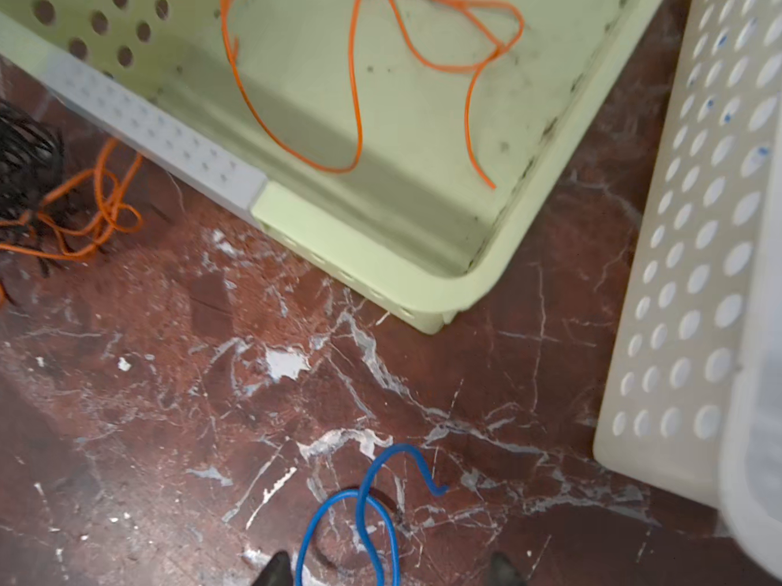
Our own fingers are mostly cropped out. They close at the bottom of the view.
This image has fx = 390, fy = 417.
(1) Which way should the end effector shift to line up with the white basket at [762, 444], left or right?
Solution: right
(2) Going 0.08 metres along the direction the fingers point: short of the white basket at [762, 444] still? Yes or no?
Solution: no
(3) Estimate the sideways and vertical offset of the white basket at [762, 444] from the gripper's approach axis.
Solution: 0.161 metres to the right, 0.020 metres down
